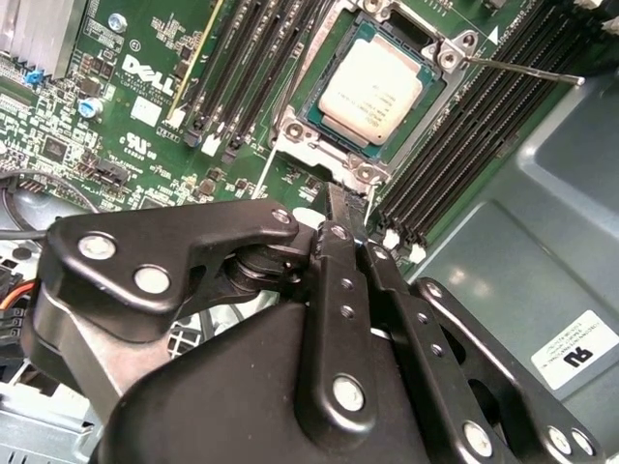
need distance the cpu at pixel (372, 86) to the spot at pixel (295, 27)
47 mm.
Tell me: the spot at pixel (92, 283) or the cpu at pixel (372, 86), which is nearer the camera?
The spot at pixel (92, 283).
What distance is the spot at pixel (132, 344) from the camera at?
70 mm.
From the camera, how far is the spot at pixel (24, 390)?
193 mm.
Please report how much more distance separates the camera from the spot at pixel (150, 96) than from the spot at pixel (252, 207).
82 mm.
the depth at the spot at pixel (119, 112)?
200 mm.
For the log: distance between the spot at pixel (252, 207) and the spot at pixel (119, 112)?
131 mm.
